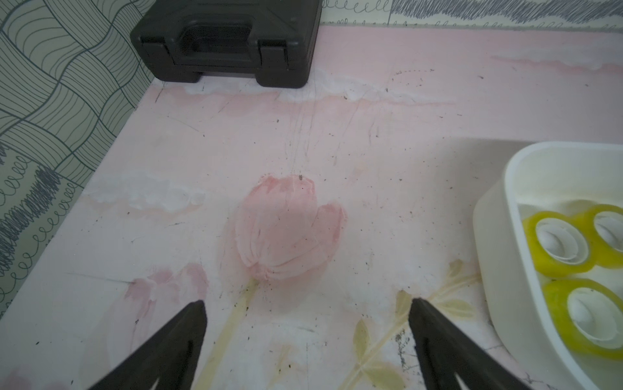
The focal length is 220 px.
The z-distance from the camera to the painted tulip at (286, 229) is 0.220 m.
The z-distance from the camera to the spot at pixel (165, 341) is 0.072 m.
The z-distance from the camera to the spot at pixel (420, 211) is 0.219 m.
